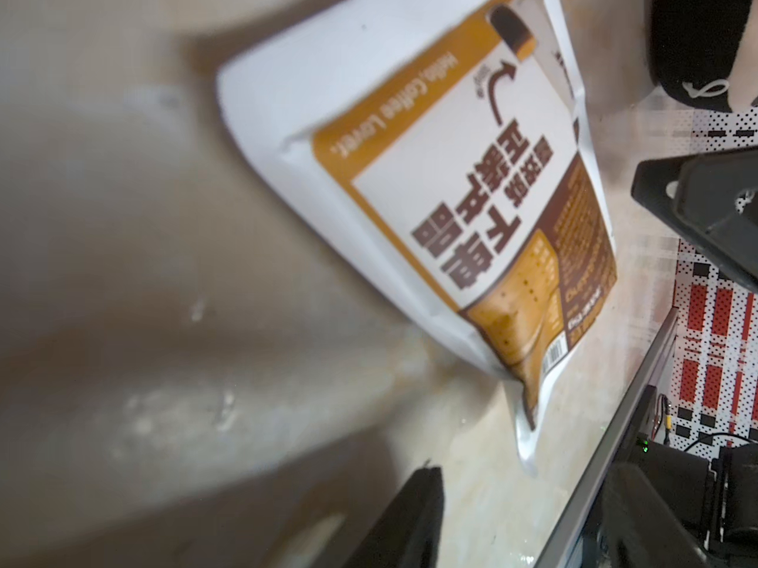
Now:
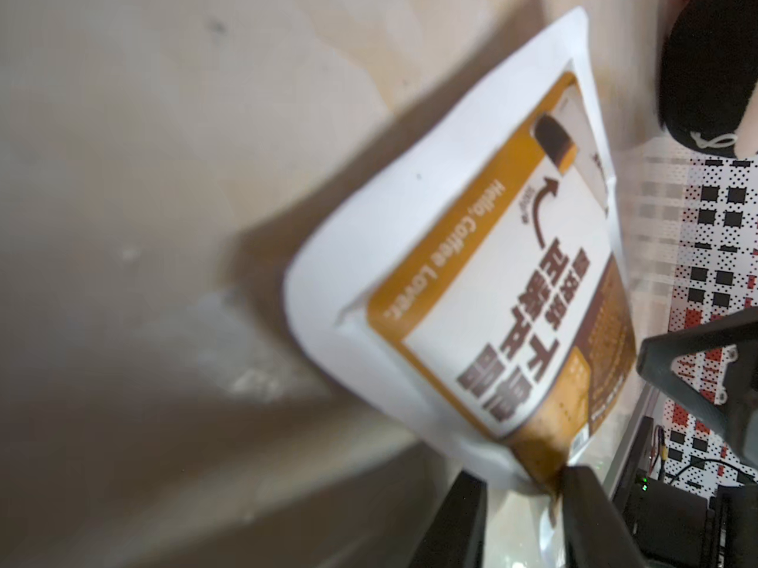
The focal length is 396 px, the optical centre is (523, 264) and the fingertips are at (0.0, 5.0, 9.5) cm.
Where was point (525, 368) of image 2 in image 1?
[484, 236]
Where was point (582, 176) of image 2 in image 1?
[542, 69]
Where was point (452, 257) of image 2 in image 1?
[402, 112]
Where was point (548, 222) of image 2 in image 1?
[505, 102]
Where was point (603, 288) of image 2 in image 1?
[569, 183]
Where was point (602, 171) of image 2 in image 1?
[567, 74]
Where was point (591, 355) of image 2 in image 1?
[558, 244]
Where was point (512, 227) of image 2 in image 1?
[466, 98]
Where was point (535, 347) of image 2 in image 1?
[494, 217]
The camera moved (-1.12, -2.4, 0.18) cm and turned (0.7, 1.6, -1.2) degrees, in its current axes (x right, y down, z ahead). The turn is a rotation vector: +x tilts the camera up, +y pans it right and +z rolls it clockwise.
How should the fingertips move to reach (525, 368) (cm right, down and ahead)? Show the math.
In image 1: (484, 236)
Lens distortion: small
Without the rotation = (484, 236) rotated by (-0.7, -1.6, 1.2) degrees = (473, 240)
Shift in y = 240 − 368 = -128 px
Pixels from centre = 240 − 264 = -24 px
Depth = (focal length × move down − pixels from centre × move ahead) / shift = (396 × (-2.4) − (-24) × 0.18) / (-128) = (-950.4 − (-4.32)) / (-128) = -946.08 / (-128) = 7.4 cm
Right of the camera = (x − centre x) × depth / focal length = (525 − 523) × 7.4 / 396 = 0.0 cm
Down from the camera = (y − centre y) × depth / focal length = (368 − 264) × 7.4 / 396 = 1.9 cm
Offset = (right, down, depth) − fingertips = (0.0, 1.9, 7.4) − (0.0, 5.0, 9.5) = (0.0, -3.1, -2.1) cm
Between the fingers? no
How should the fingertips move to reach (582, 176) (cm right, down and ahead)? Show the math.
In image 1: (542, 69)
Lens distortion: small
Without the rotation = (542, 69) rotated by (-0.7, -1.6, 1.2) degrees = (535, 76)
Shift in y = 76 − 176 = -100 px
Pixels from centre = 76 − 264 = -188 px
Depth = (focal length × move down − pixels from centre × move ahead) / shift = (396 × (-2.4) − (-188) × 0.18) / (-100) = (-950.4 − (-33.84)) / (-100) = -916.56 / (-100) = 9.2 cm
Right of the camera = (x − centre x) × depth / focal length = (582 − 523) × 9.2 / 396 = 1.4 cm
Down from the camera = (y − centre y) × depth / focal length = (176 − 264) × 9.2 / 396 = -2.0 cm
Offset = (right, down, depth) − fingertips = (1.4, -2.0, 9.2) − (0.0, 5.0, 9.5) = (1.4, -7.0, -0.3) cm
Between the fingers? no
